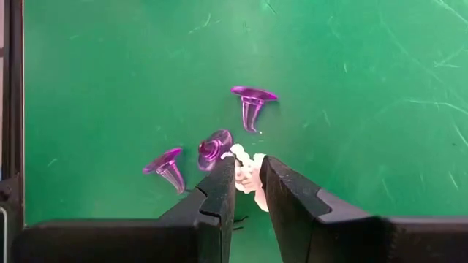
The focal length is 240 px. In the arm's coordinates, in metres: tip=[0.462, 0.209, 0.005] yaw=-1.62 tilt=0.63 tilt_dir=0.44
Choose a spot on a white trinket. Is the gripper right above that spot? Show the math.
White trinket: pixel (248, 174)
Where the gripper would land: (255, 171)
Offset right in the picture ≈ -0.003 m
Offset up in the picture ≈ -0.001 m
Picture right, in the arm's axes = (cos(yaw), sin(yaw)) = (cos(-1.62), sin(-1.62)) = (-0.049, -0.999)
Picture up, in the arm's axes = (-sin(yaw), cos(yaw)) = (0.999, -0.049)
Move = offset right × picture right + offset up × picture up = -0.003 × (-0.049, -0.999) + (-0.001) × (0.999, -0.049) = (-0.001, 0.003) m
Goal = tip + move = (0.462, 0.209) + (-0.001, 0.003) = (0.461, 0.212) m
Distance to move = √((-0.001)² + 0.003²) = 0.003 m
Lined up (within 0.02 m)? 0.003 < 0.02, so yes
